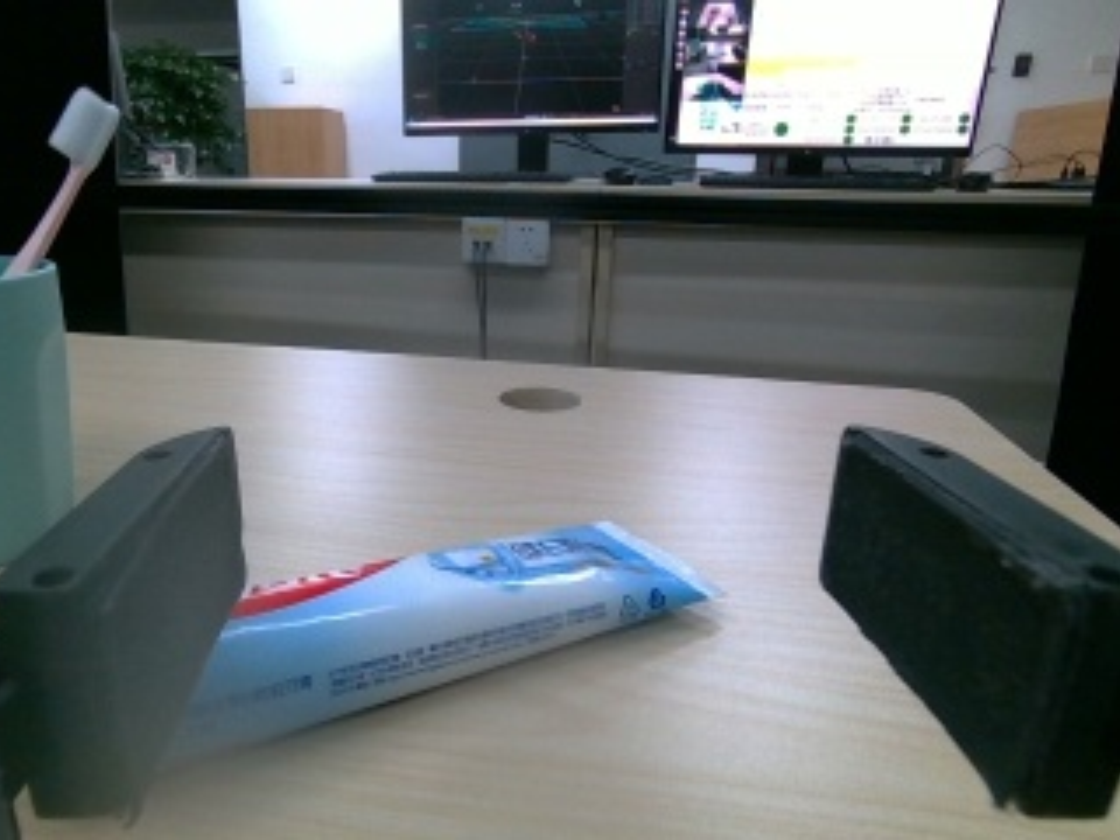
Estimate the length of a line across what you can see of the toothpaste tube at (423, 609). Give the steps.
Actual size ≈ 3.5 cm
Endpoints: (408, 559), (445, 680)
Apparent size = √((445 - 408)² + (680 - 559)²) = 127 px
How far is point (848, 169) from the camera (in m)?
1.60
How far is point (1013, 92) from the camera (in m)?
2.67
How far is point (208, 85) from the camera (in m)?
2.21
